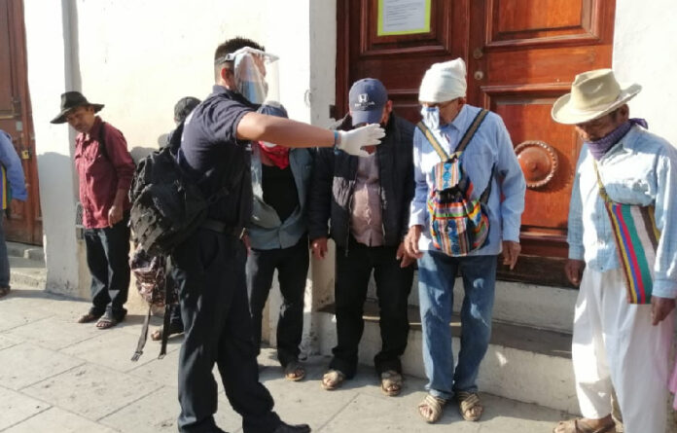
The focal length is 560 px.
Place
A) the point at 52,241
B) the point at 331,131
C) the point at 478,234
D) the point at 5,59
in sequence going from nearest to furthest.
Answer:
1. the point at 331,131
2. the point at 478,234
3. the point at 52,241
4. the point at 5,59

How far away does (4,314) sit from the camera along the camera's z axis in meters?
5.04

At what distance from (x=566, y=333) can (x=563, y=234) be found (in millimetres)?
620

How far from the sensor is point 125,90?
16.3ft

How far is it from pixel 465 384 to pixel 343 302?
0.89 m

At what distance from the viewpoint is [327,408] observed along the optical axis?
3.27 meters

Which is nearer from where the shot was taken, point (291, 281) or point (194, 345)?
point (194, 345)

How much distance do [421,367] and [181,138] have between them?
2.07 meters

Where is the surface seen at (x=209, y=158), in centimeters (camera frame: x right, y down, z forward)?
(-59, -27, 253)

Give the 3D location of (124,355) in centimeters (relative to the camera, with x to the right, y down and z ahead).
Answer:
(-158, 103, 411)

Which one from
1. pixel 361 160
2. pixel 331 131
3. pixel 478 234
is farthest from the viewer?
pixel 361 160

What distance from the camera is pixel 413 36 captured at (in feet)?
12.8

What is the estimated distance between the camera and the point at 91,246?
4.88 meters

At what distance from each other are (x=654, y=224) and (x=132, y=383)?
317 cm

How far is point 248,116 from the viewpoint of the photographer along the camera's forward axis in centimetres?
225

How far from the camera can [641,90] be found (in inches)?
110

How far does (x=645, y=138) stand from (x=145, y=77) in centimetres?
395

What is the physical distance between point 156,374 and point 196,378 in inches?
51.4

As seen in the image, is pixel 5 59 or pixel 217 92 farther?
pixel 5 59

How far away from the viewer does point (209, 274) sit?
263 centimetres

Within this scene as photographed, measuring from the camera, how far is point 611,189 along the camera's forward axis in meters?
2.51

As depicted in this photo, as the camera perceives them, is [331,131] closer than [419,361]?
Yes

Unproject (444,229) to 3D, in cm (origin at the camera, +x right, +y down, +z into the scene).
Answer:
(55, 7, 291)
